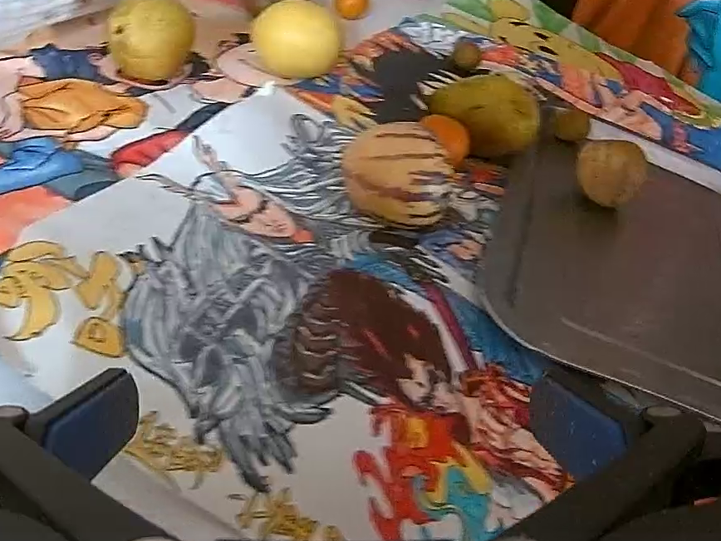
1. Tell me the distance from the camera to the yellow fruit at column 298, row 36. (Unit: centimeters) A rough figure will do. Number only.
38
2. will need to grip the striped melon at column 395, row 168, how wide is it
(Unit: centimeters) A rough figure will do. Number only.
5
